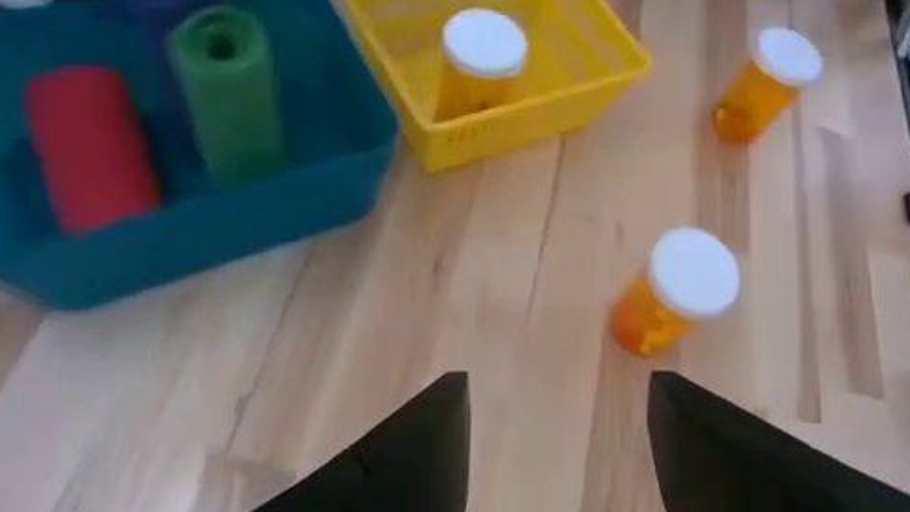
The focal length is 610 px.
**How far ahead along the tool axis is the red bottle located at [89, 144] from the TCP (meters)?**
0.189 meters.

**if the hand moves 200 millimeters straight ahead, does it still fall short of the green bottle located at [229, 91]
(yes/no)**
No.

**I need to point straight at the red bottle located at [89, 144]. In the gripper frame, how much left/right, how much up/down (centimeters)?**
20.6 centimeters to the left / 2.1 centimeters up.

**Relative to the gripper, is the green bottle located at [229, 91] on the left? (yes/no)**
Yes.

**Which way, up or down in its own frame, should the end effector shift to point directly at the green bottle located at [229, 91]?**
Up.

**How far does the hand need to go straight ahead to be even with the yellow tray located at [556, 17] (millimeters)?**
351 millimeters.

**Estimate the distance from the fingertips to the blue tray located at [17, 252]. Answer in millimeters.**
230 millimeters.

